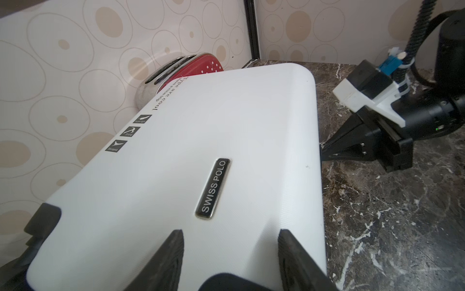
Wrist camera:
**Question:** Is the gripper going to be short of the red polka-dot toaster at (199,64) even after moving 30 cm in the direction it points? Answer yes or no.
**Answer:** yes

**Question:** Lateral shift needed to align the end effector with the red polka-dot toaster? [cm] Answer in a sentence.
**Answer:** The arm's lateral step to align the jaws with the red polka-dot toaster is 8.5 cm to the left.

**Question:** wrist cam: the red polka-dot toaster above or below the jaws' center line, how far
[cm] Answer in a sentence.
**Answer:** In the wrist camera image, the vertical offset of the red polka-dot toaster from the gripper's pointing line is 7.1 cm up.

